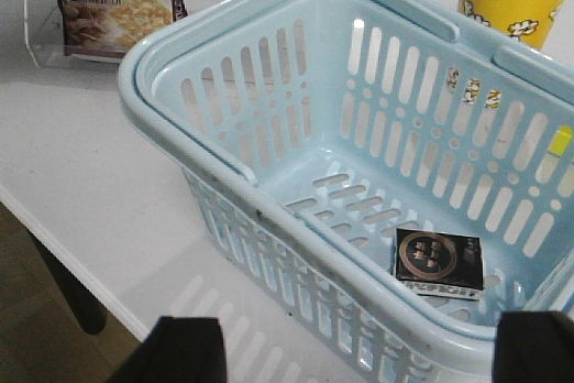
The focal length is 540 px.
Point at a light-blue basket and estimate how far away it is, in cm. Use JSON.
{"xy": [333, 110], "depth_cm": 52.3}
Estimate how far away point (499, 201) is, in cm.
47.1
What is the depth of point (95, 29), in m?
0.596
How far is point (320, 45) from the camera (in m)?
0.468
